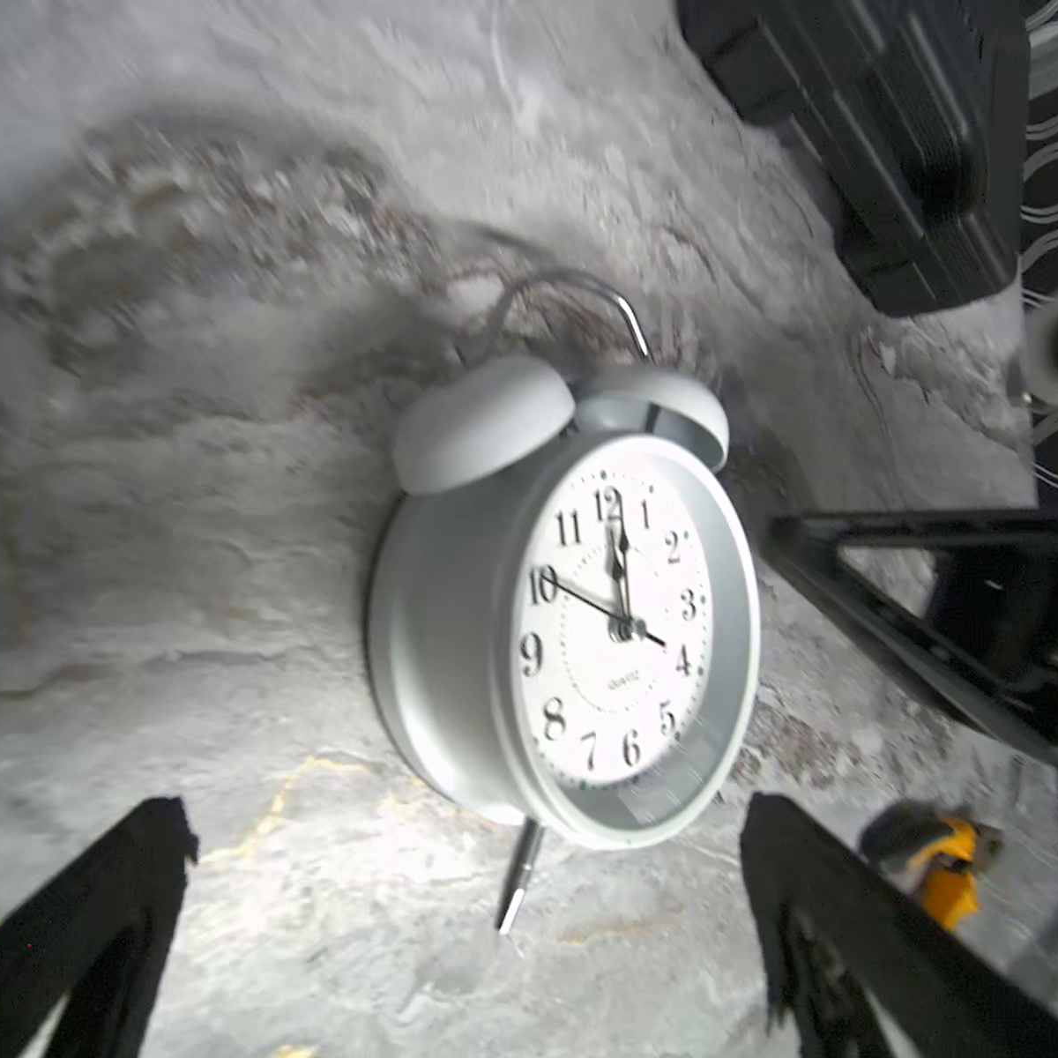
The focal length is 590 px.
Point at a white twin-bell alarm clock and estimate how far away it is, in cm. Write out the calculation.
Position in the image: (562, 611)
Opposite edges: (450, 383), (694, 816)
Apparent size = √((694 - 450)² + (816 - 383)²) = 497 px
Real size ≈ 12.8 cm
Distance = focal length · real size / apparent size = 590 · 12.8 / 497 = 15.2 cm
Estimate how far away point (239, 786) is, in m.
0.148
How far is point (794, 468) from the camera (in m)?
0.308
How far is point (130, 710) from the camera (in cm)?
13.6
